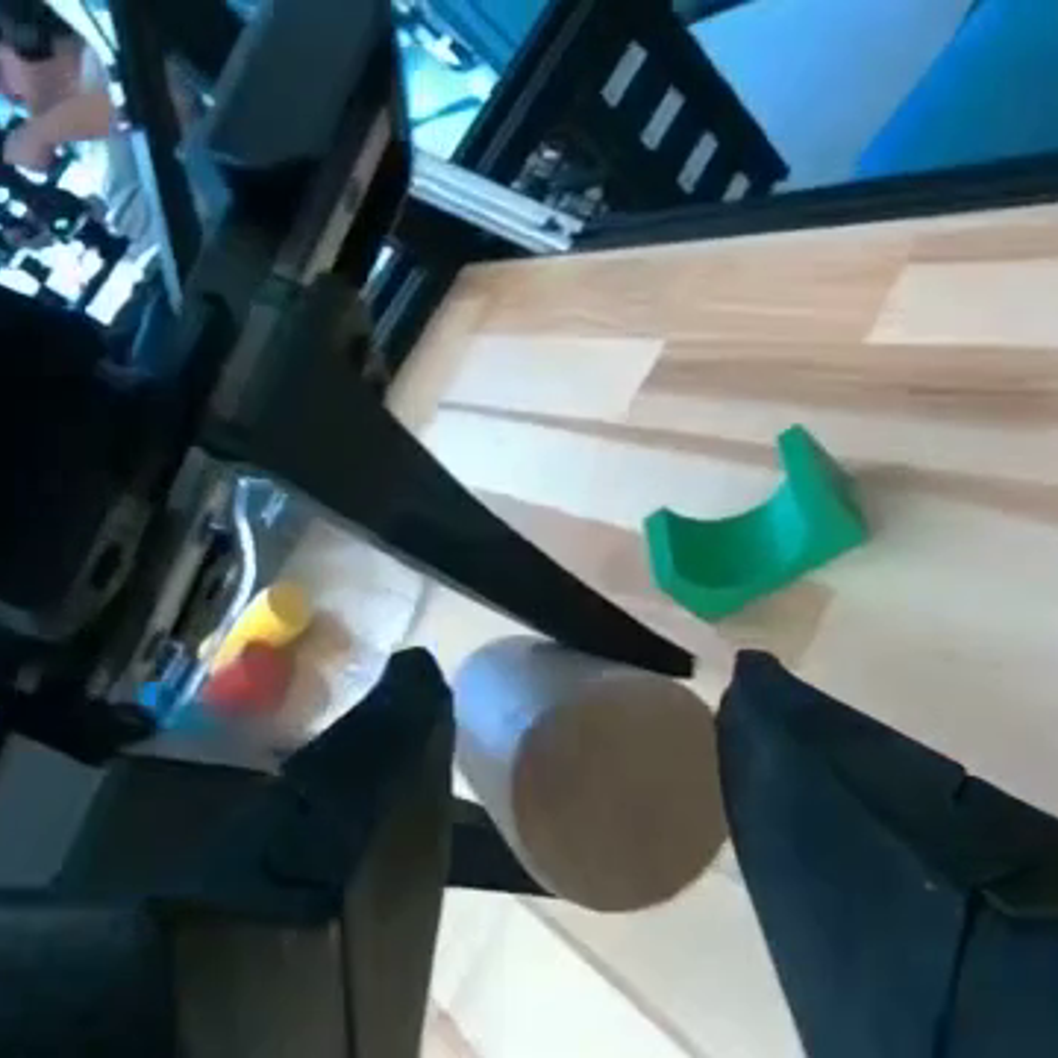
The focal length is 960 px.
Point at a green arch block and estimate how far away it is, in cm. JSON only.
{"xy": [730, 559], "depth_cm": 30.5}
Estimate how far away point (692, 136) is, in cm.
66.7
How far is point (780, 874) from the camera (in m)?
0.086
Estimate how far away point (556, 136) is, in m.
0.621
